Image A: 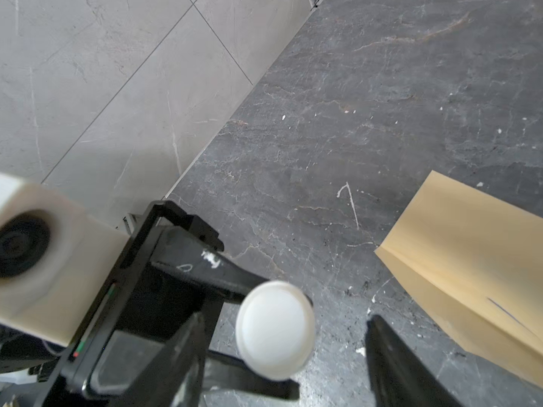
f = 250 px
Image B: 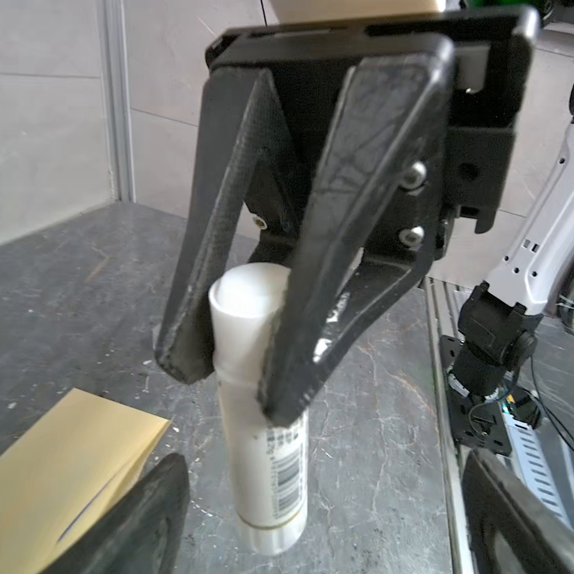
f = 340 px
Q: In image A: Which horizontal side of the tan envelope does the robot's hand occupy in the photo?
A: Left.
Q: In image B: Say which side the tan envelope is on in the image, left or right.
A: Left.
